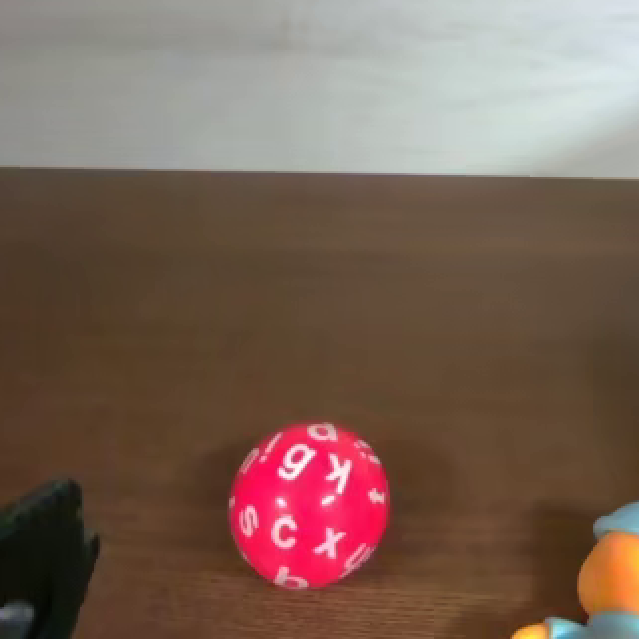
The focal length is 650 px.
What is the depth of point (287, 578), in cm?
23.3
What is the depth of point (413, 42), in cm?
55.6
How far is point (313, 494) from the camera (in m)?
0.23
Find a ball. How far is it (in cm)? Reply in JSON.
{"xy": [311, 486], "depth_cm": 22.9}
